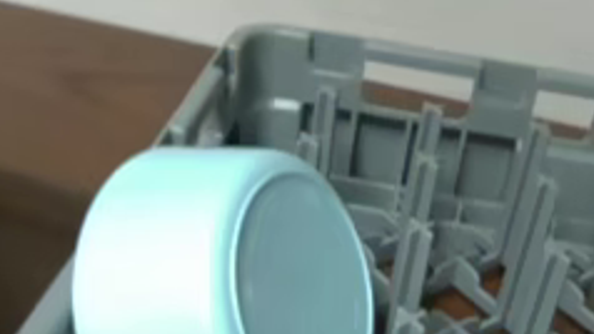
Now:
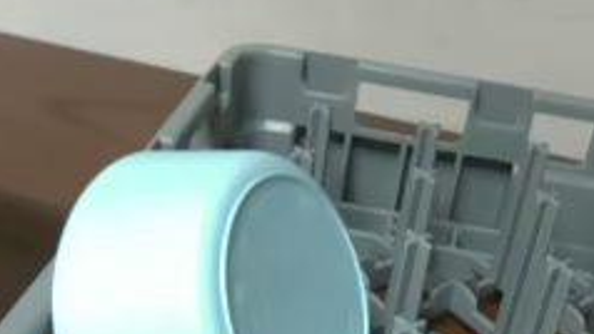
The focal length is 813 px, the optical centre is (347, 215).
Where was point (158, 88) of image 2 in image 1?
[167, 59]
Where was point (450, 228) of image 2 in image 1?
[454, 203]
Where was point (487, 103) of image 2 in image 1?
[492, 80]
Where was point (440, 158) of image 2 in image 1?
[444, 136]
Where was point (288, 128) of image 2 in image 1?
[295, 106]
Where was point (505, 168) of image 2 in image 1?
[509, 144]
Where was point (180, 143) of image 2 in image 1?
[191, 132]
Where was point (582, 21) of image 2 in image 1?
out of view
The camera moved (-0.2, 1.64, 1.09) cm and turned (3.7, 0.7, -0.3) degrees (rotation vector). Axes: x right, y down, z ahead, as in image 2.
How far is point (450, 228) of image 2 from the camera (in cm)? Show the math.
Match in image 1: (454, 203)
Lens distortion: small
With the camera's turn undone = (454, 203) rotated by (-3.7, -0.7, 0.3) degrees = (444, 256)
Disparity in y = 256 − 228 = 28 px
Pixels from centre = 256 − 215 = 41 px
Depth = (focal length × move down − pixels from centre × move ahead) ÷ disparity = (813 × 1.64 − 41 × 1.09) ÷ 28 = (1333.32 − 44.69) ÷ 28 = 1288.63 ÷ 28 = 46.0 cm
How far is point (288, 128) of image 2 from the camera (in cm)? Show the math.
Match in image 1: (295, 106)
Lens distortion: small
With the camera's turn undone = (295, 106) rotated by (-3.7, -0.7, 0.3) degrees = (286, 159)
Disparity in y = 159 − 128 = 31 px
Pixels from centre = 159 − 215 = -56 px
Depth = (focal length × move down − pixels from centre × move ahead) ÷ disparity = (813 × 1.64 − (-56) × 1.09) ÷ 31 = (1333.32 − (-61.04)) ÷ 31 = 1394.36 ÷ 31 = 45.0 cm
